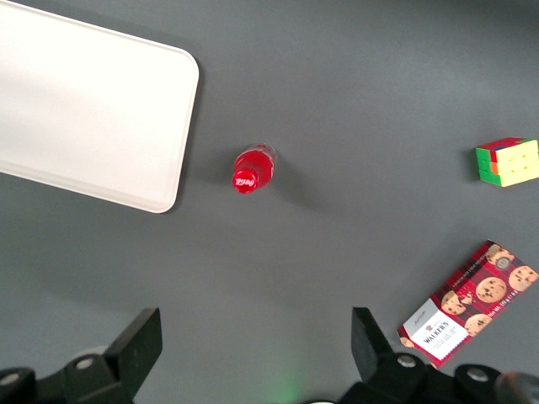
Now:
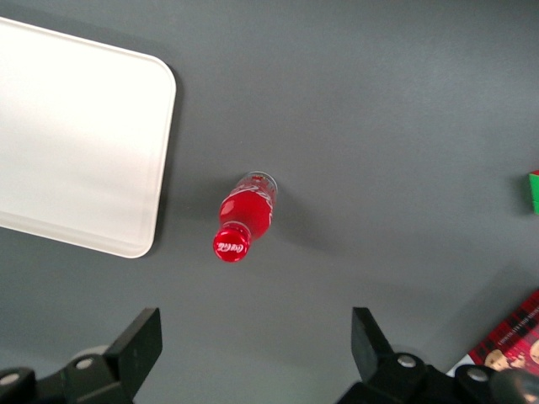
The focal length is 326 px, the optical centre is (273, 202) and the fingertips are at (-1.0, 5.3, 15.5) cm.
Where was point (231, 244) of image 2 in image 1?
[246, 179]
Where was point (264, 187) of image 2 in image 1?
[267, 151]
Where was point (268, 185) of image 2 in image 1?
[270, 151]
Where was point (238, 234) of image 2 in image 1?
[251, 173]
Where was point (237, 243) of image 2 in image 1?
[250, 179]
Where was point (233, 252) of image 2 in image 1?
[247, 185]
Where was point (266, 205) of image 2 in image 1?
[269, 161]
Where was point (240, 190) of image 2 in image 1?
[250, 150]
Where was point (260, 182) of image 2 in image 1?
[264, 148]
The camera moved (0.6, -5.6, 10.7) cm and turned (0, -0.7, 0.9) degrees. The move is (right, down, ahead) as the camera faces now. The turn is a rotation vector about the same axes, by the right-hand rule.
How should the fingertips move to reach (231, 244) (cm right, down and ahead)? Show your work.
In image 1: (246, 179)
Lens distortion: small
With the camera's turn undone = (246, 179) rotated by (0, 0.7, -0.9) degrees = (250, 179)
Disparity in y = 179 − 244 = -65 px
Pixels from centre = 179 − 202 = -23 px
Depth = (focal length × move down − pixels from centre × move ahead) ÷ disparity = (326 × (-5.6) − (-23) × 10.7) ÷ (-65) = (-1825.6 − (-246.1)) ÷ (-65) = -1579.5 ÷ (-65) = 24.3 cm
Right of the camera = (x − centre x) × depth ÷ focal length = (231 − 273) × 24.3 ÷ 326 = -3.1 cm
Down from the camera = (y − centre y) × depth ÷ focal length = (244 − 202) × 24.3 ÷ 326 = 3.1 cm
Offset = (right, down, depth) − fingertips = (-3.1, 3.1, 24.3) − (-1.0, 5.3, 15.5) = (-2.1, -2.2, 8.8) cm
Between the fingers? no
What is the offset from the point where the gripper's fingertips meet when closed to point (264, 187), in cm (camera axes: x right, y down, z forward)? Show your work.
In image 1: (267, 151)
Lens distortion: small
With the camera's turn undone = (267, 151) rotated by (0, 0.7, -0.9) degrees = (270, 151)
Disparity in y = 151 − 187 = -36 px
Pixels from centre = 151 − 202 = -51 px
Depth = (focal length × move down − pixels from centre × move ahead) ÷ disparity = (326 × (-5.6) − (-51) × 10.7) ÷ (-36) = (-1825.6 − (-545.7)) ÷ (-36) = -1279.9 ÷ (-36) = 35.6 cm
Right of the camera = (x − centre x) × depth ÷ focal length = (264 − 273) × 35.6 ÷ 326 = -1.0 cm
Down from the camera = (y − centre y) × depth ÷ focal length = (187 − 202) × 35.6 ÷ 326 = -1.6 cm
Offset = (right, down, depth) − fingertips = (-1.0, -1.6, 35.6) − (-1.0, 5.3, 15.5) = (0.0, -6.9, 20.1) cm
Between the fingers? no
